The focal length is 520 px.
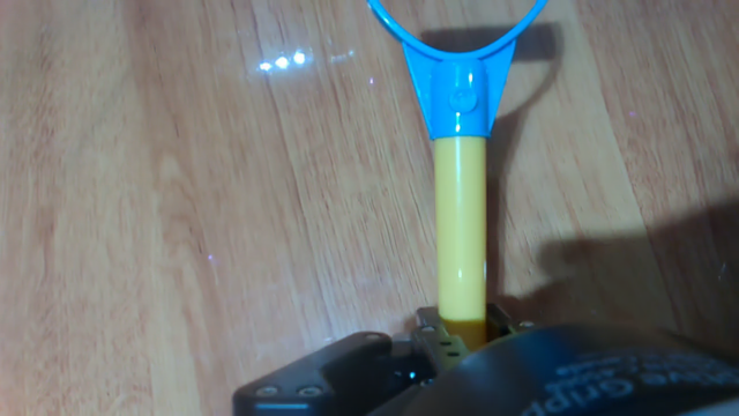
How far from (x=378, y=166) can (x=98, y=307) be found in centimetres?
17.7

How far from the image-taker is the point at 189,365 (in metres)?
0.283

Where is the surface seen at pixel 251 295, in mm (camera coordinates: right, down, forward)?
(-69, 47, 289)

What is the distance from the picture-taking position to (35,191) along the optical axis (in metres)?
0.317

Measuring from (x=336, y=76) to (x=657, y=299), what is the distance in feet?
0.702

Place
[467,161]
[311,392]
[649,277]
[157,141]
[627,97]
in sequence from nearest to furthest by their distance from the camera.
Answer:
[311,392] → [467,161] → [649,277] → [627,97] → [157,141]

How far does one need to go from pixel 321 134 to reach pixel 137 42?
138 millimetres

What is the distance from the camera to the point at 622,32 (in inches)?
11.79

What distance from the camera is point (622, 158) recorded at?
0.930 ft

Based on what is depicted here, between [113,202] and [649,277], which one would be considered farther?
[113,202]

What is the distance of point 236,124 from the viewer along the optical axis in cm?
31.4

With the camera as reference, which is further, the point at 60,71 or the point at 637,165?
the point at 60,71

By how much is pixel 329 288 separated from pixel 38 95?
227 mm

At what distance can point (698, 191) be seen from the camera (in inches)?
10.83

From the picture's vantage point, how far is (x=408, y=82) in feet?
1.012

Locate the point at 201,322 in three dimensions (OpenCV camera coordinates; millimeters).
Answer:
(-96, 62, 288)

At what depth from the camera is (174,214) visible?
0.305 m

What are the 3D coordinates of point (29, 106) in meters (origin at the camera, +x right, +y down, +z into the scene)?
(-0.220, -0.065, 0.331)

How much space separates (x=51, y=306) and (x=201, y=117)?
0.453 ft

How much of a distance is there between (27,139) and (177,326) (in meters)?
0.157

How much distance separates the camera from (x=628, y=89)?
292 mm

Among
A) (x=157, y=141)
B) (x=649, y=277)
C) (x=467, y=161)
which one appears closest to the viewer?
(x=467, y=161)
